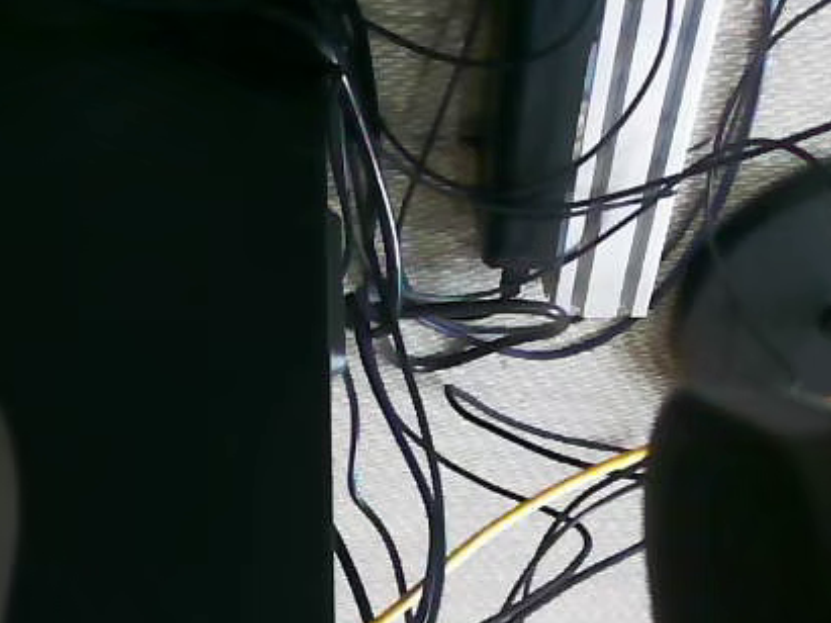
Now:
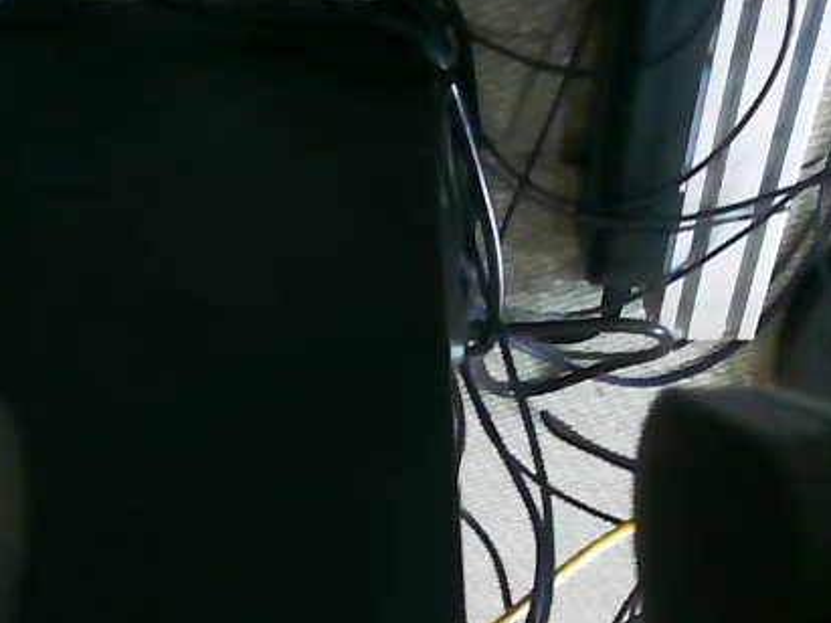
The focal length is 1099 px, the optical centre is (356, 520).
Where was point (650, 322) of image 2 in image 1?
[545, 302]
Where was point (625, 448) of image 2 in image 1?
[536, 421]
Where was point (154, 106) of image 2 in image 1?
[43, 104]
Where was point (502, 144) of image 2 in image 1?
[398, 127]
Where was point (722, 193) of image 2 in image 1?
[612, 179]
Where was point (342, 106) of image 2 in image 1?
[232, 103]
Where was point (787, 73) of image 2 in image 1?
[671, 61]
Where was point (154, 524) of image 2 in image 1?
[40, 550]
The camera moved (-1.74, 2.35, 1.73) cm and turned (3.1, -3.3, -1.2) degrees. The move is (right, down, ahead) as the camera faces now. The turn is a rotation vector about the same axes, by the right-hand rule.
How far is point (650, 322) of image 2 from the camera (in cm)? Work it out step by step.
Same point in image 1: (545, 302)
Lens distortion: small
Without the rotation = (545, 302) rotated by (-3.1, 3.3, 1.2) degrees = (613, 366)
Shift in y = 366 - 322 = 44 px
Pixels from centre = 366 - 520 = -154 px
Depth = (focal length × move down - pixels from centre × move ahead) / shift = (1099 × 2.35 - (-154) × 1.73) / 44 = (2582.65 - (-266.42)) / 44 = 2849.07 / 44 = 64.8 cm
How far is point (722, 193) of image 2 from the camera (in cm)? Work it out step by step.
Same point in image 1: (612, 179)
Lens distortion: small
Without the rotation = (612, 179) rotated by (-3.1, 3.3, 1.2) degrees = (682, 245)
Shift in y = 245 - 193 = 52 px
Pixels from centre = 245 - 520 = -275 px
Depth = (focal length × move down - pixels from centre × move ahead) / shift = (1099 × 2.35 - (-275) × 1.73) / 52 = (2582.65 - (-475.75)) / 52 = 3058.4 / 52 = 58.8 cm
